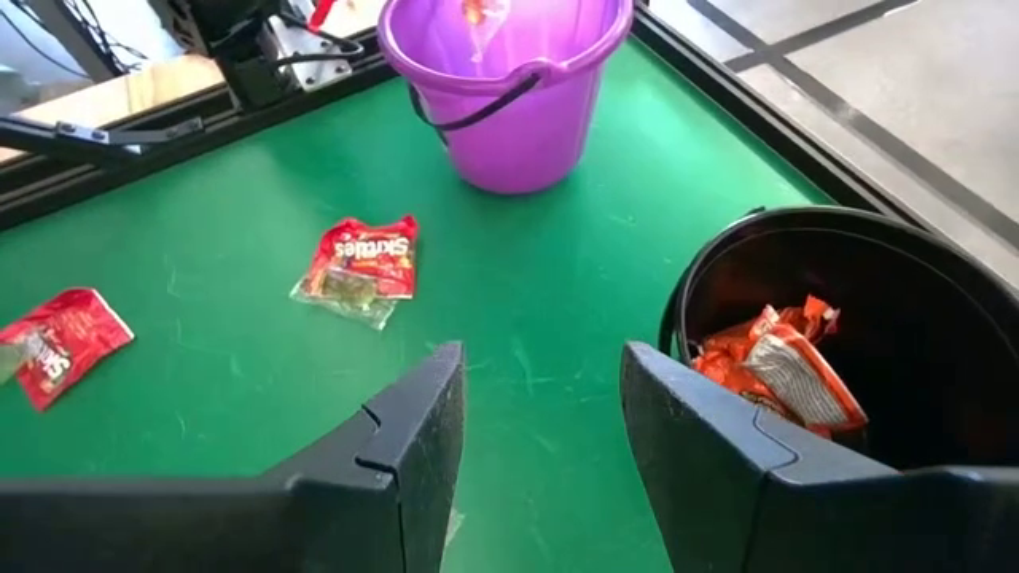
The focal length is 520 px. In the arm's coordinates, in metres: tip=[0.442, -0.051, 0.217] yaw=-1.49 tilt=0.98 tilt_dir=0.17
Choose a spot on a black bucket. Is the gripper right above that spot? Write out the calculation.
Black bucket: at (921, 357)
Where the gripper would land: (576, 543)
Offset right in the picture ≈ 0.179 m
Offset up in the picture ≈ 0.073 m
Picture right, in the arm's axes = (cos(yaw), sin(yaw)) = (cos(-1.49), sin(-1.49)) = (0.081, -0.997)
Picture up, in the arm's axes = (-sin(yaw), cos(yaw)) = (0.997, 0.081)
Move = offset right · picture right + offset up · picture up = 0.179 · (0.081, -0.997) + 0.073 · (0.997, 0.081) = (0.087, -0.173) m
Goal = tip + move = (0.442, -0.051) + (0.087, -0.173) = (0.529, -0.224) m
Distance to move = √(0.087² + (-0.173)²) = 0.194 m
Lined up (within 0.02 m)? 0.194 ≥ 0.02, so no
